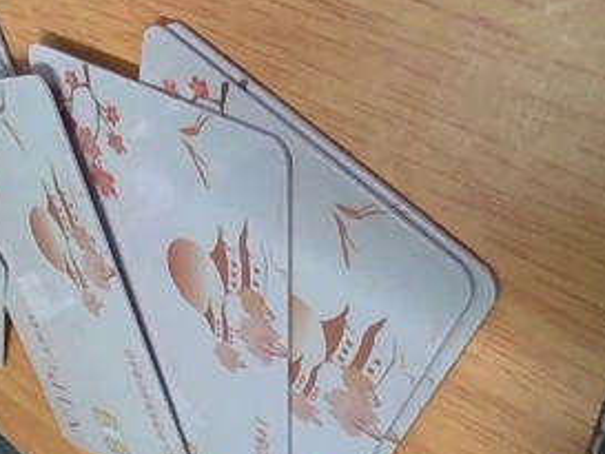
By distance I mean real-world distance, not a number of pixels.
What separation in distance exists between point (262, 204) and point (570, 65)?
0.046 metres

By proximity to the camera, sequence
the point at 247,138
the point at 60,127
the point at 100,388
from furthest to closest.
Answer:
1. the point at 100,388
2. the point at 60,127
3. the point at 247,138

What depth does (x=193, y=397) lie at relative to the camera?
147mm

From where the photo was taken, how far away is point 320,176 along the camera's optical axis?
0.345 ft

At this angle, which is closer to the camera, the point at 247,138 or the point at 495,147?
the point at 495,147

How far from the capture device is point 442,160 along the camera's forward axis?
9.3 cm

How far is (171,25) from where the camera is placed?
0.113 m

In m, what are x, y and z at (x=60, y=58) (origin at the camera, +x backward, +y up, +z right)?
(-0.132, 0.025, -0.036)

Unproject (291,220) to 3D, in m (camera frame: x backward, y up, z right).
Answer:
(-0.112, 0.001, -0.002)

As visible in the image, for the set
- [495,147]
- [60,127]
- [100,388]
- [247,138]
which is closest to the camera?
[495,147]

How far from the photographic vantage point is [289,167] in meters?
0.108

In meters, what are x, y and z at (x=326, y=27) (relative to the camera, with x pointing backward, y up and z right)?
(-0.096, 0.021, 0.002)

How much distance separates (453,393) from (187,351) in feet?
0.171

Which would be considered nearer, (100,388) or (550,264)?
(550,264)

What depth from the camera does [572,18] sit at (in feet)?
0.256

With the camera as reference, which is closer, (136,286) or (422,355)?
(422,355)

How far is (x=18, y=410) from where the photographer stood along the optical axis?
0.219 meters

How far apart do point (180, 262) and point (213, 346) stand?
0.048 ft

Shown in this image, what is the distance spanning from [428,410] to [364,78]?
1.66 inches

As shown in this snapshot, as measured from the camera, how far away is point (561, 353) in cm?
9.2

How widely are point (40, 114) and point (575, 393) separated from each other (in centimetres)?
9.2

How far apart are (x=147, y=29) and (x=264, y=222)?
0.030 meters

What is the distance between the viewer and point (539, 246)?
0.089m
